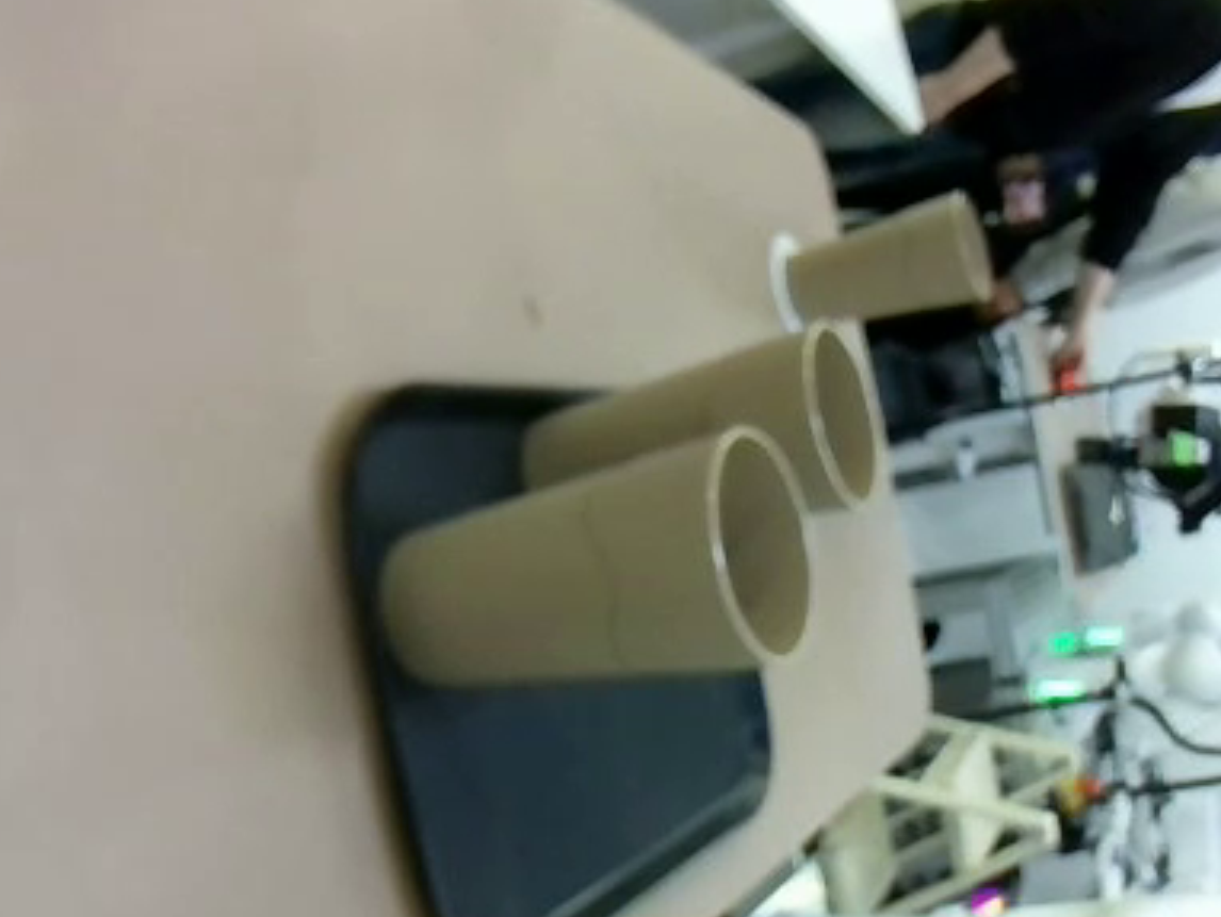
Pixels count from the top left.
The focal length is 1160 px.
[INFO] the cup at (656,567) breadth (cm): 7
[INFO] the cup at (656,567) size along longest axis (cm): 17
